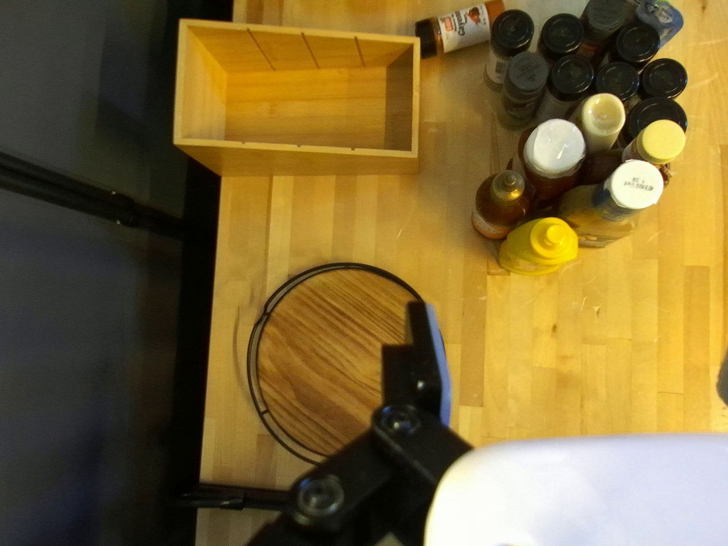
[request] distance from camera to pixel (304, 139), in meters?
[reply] Around 0.699 m.
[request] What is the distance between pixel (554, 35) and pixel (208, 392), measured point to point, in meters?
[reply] Around 0.588 m.
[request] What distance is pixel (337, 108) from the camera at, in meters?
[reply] Around 0.697 m.
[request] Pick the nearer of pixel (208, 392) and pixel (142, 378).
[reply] Pixel (208, 392).
